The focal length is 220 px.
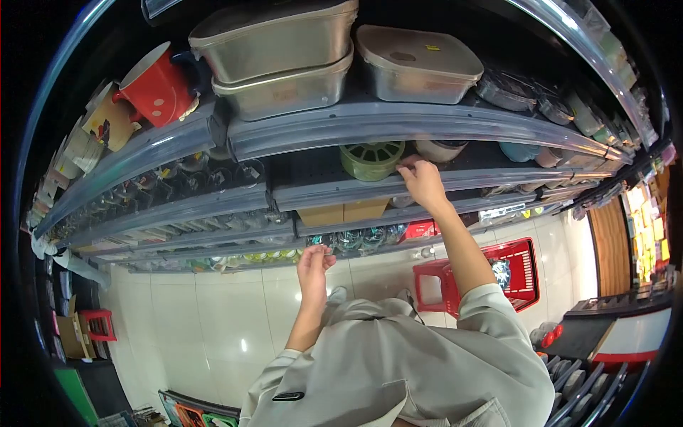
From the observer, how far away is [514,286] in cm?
79.8

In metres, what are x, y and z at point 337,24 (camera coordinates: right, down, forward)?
(-0.013, -0.199, 0.164)

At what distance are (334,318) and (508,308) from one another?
387mm

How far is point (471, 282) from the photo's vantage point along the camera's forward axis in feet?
1.136

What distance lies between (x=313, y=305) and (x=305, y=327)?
4.9 cm

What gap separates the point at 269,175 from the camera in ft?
1.611

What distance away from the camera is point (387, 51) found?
0.227m

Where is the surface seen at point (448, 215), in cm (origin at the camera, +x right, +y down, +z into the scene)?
(18.0, 0.1, 37.2)

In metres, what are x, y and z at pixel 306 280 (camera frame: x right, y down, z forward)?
(-0.085, 0.127, 0.407)

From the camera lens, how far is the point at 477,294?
12.85 inches

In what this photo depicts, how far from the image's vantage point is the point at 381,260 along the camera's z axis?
1.378 m

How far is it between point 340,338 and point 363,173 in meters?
0.352

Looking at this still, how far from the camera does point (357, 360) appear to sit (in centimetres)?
25.9

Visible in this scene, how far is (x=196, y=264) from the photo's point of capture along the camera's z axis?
1.045 metres

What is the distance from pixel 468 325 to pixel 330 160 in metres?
0.476

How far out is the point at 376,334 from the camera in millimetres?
328
